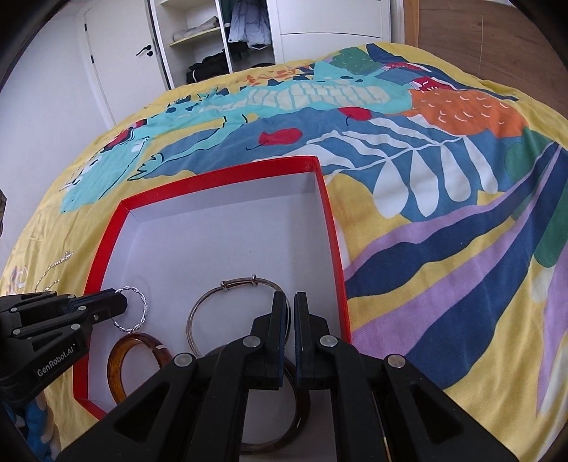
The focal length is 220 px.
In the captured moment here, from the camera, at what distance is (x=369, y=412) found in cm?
4.3

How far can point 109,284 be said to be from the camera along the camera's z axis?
0.502 ft

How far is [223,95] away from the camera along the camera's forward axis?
1.673 ft

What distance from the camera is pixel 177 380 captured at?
0.053 meters

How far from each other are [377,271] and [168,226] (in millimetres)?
191

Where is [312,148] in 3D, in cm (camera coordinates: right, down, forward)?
(2.5, -10.1, 22.0)

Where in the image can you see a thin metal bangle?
(199,306)

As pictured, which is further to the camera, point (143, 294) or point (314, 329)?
point (143, 294)

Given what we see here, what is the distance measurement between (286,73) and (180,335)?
79.1cm

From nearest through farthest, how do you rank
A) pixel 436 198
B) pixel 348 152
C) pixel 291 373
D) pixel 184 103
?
pixel 291 373 < pixel 436 198 < pixel 348 152 < pixel 184 103

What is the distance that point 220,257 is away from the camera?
167mm

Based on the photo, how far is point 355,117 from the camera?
0.293m

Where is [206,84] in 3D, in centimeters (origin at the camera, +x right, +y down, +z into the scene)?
(-35.5, -67.5, 70.7)

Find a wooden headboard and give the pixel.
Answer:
[497, 43]

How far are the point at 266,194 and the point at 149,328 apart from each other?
0.492 ft

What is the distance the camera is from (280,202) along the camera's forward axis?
0.187 meters

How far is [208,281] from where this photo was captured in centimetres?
15.6

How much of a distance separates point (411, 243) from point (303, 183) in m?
0.099

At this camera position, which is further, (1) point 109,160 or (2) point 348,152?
(1) point 109,160
